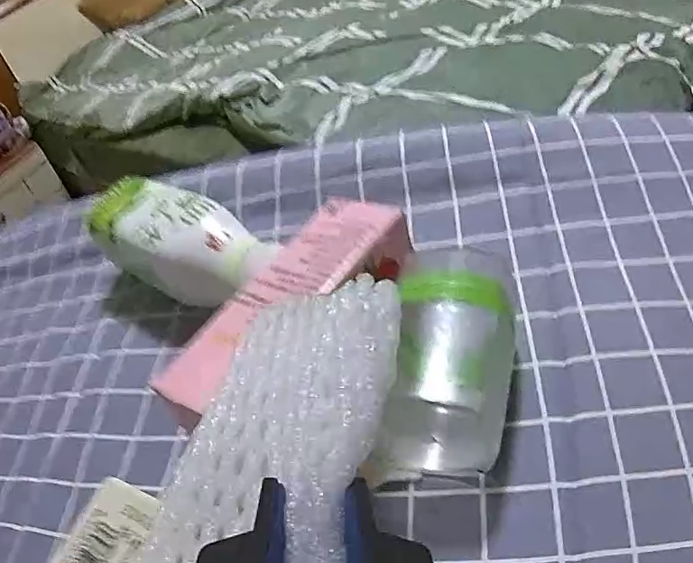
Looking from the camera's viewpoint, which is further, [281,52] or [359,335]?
[281,52]

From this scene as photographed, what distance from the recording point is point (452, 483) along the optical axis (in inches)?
7.31

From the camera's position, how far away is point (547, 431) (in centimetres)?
19.0

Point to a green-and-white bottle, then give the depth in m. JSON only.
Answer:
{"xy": [171, 239], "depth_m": 0.270}

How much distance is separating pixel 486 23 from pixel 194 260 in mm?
987

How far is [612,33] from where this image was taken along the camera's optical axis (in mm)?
842

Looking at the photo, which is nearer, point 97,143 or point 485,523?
point 485,523

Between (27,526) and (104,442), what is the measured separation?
58 mm

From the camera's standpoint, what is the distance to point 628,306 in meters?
0.221

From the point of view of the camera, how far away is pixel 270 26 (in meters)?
1.454

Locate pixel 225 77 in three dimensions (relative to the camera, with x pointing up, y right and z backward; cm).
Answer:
(46.0, -26.0, -115.5)

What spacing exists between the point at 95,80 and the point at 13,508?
5.579 feet

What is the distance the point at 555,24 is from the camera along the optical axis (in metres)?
0.936

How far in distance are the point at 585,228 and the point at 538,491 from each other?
0.141m

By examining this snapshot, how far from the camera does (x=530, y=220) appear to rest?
0.892 feet

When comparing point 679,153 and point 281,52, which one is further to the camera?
point 281,52

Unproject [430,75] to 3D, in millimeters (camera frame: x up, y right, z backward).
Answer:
(343, 141, -868)

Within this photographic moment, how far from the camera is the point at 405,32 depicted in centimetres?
107.6
